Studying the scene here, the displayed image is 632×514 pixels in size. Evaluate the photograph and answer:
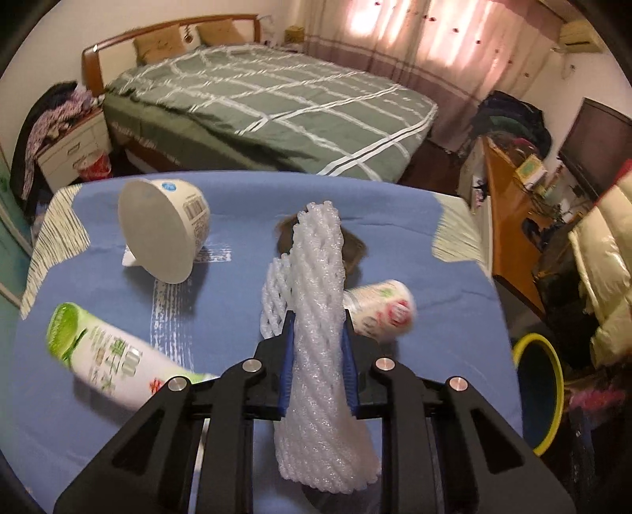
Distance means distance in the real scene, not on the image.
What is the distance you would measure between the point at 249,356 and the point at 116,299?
0.456 feet

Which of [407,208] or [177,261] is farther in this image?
[407,208]

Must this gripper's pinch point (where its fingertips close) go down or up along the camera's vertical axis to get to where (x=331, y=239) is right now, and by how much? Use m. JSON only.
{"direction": "up", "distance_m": 0.047}

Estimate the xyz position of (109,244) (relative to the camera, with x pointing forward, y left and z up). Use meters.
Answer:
(0.194, 0.222, 0.017)

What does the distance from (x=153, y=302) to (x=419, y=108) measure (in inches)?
67.26

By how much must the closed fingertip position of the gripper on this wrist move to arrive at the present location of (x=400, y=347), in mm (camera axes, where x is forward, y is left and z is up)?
(65, -77, -42)

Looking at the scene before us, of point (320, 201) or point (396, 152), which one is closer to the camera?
point (320, 201)

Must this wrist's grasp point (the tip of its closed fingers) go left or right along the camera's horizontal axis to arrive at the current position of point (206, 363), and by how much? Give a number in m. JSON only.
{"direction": "left", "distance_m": 0.083}

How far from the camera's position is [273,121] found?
29.05 inches

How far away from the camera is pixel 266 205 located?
0.245 metres

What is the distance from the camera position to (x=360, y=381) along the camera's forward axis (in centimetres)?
7.7

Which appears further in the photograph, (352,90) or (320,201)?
(352,90)

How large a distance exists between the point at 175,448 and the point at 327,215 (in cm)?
13.9

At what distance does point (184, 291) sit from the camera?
0.191 meters

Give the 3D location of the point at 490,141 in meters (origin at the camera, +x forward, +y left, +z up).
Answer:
(1.333, -1.362, 0.920)

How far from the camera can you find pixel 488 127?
147.1cm

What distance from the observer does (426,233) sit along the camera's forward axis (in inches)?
10.58

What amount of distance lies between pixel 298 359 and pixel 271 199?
0.181 metres

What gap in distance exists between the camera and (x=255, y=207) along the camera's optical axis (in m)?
0.243

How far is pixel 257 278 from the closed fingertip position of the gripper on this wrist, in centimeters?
9.7

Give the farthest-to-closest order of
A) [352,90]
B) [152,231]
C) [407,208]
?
[352,90], [407,208], [152,231]

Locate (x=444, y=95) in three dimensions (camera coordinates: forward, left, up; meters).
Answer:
(1.890, -1.415, 1.787)

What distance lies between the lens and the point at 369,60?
2055mm

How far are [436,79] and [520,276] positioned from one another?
2.486 metres

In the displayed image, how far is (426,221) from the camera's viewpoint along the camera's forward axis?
0.903ft

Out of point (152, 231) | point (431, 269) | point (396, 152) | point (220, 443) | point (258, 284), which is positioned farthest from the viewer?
point (396, 152)

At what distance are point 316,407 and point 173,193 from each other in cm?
15.8
